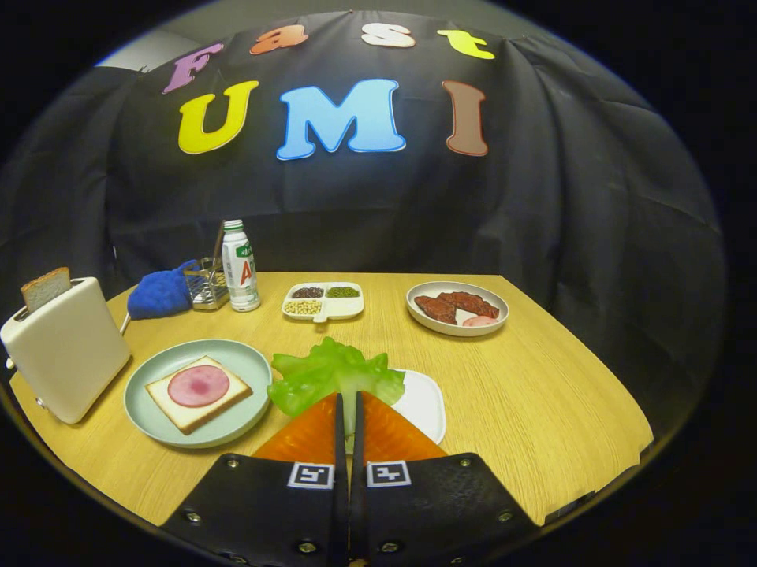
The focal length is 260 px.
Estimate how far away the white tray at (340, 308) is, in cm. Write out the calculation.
Actual span ≈ 17.7 cm
Edge pixels: (282, 302), (363, 302)
Span in pixels = 363 − 282 = 81 px
Distance from the camera = focal length × actual span ÷ span in pixels = 260 × 17.7 ÷ 81 = 56.8 cm
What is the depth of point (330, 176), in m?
0.663
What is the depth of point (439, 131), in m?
0.582
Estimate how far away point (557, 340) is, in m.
0.378
